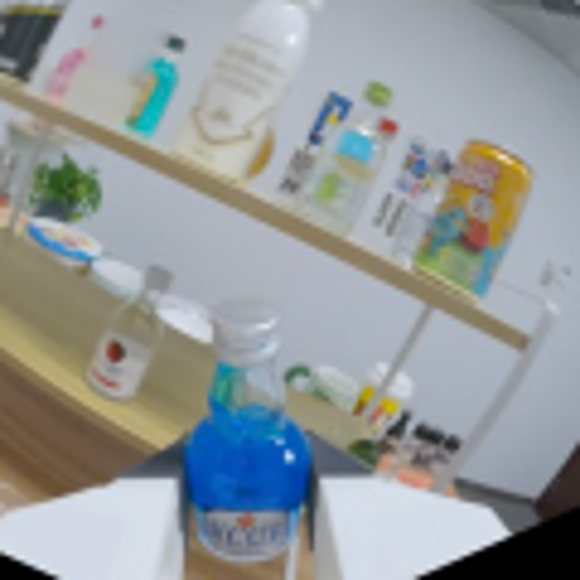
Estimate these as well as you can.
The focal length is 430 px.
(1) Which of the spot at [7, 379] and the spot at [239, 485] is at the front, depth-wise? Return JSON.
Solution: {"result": "spot at [239, 485]"}
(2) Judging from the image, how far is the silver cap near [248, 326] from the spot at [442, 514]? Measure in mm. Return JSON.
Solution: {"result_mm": 61}
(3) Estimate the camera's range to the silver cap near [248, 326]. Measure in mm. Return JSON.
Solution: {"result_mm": 92}
